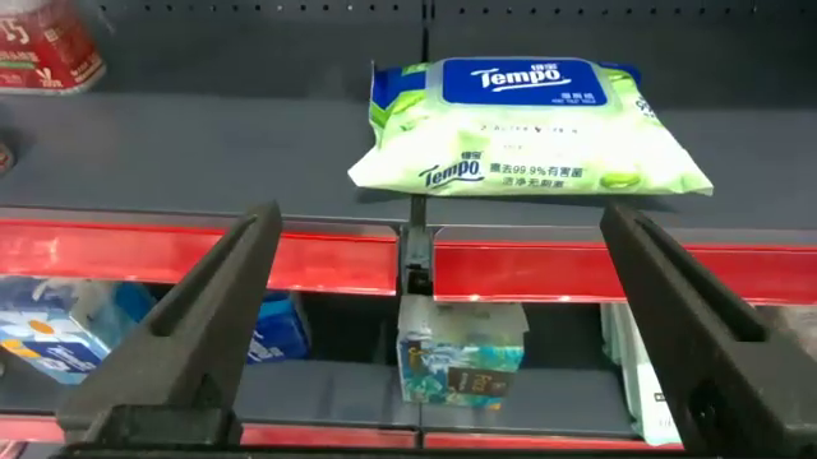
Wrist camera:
Work out which of the green patterned box near (462,360) and the wipes pack near (530,121) is closer to the camera.
Answer: the wipes pack
Kindly provide the distance between the green patterned box near (462,360) and the wipes pack near (530,121). (Unit: centimetres)
Answer: 30.2 centimetres
Along its longest axis, how long is the wipes pack near (530,121) (centimetres)?
Answer: 17.3 centimetres
